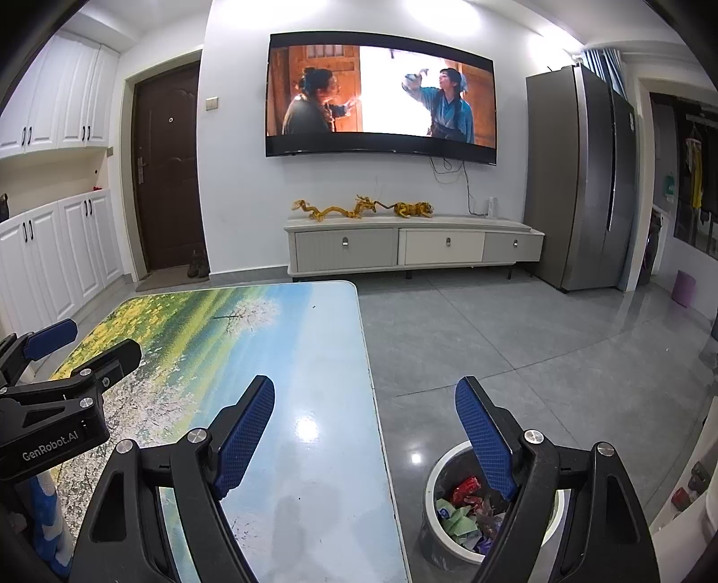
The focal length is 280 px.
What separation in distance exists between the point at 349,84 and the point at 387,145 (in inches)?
18.63

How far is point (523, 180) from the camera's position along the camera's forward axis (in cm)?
181.0

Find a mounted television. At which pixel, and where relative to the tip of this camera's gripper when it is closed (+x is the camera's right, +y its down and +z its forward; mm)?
(382, 94), offset (103, -1324, 1198)

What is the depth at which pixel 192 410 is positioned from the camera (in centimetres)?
24.9

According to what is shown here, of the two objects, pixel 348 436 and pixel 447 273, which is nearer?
pixel 348 436

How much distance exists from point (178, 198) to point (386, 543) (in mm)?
2689

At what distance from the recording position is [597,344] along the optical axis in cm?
108.3

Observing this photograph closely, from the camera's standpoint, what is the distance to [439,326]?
1.29 metres

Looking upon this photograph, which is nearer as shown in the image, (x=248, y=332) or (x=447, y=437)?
(x=248, y=332)

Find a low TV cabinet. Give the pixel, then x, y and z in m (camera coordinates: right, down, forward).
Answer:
(413,245), at (0.287, -0.360, 1.595)

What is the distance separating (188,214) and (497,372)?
8.428ft

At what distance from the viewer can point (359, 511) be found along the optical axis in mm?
169

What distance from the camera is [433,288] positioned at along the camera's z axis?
1.69 metres

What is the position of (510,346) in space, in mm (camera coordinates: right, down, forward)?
(656, 182, 1121)

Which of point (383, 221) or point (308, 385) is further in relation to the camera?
point (383, 221)

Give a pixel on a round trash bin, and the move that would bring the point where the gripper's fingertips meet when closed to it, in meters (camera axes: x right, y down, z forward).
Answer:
(429, 500), offset (0.096, 0.256, 0.205)

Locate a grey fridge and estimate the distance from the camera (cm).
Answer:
(584, 180), 126.1 cm

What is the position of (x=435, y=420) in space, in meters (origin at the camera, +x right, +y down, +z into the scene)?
(0.218, 0.355, 0.786)

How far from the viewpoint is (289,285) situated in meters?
0.54

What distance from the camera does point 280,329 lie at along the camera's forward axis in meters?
0.40

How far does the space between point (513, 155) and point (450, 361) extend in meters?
1.74
